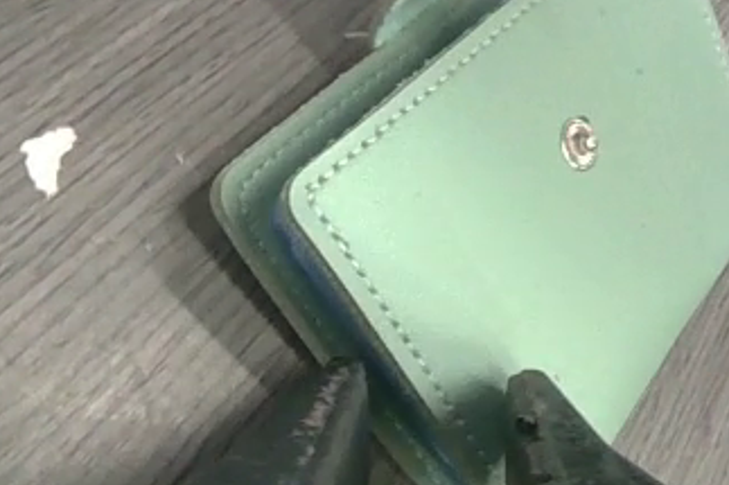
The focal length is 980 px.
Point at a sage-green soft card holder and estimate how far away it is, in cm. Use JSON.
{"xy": [493, 208], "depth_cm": 15.8}
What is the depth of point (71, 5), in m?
0.145
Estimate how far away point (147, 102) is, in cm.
14.8
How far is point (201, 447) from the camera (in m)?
0.138
